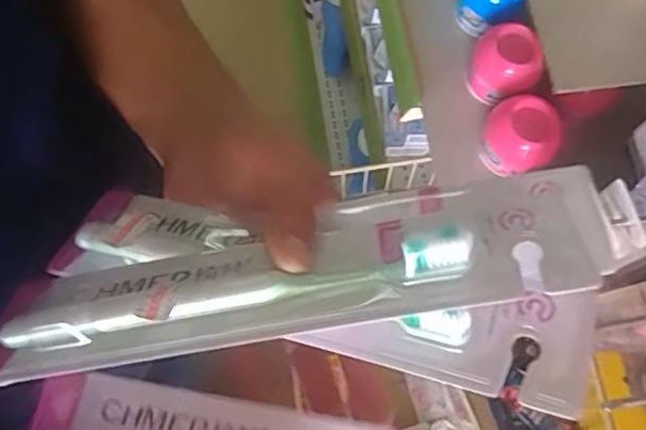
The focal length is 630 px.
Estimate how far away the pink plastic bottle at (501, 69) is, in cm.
60.5
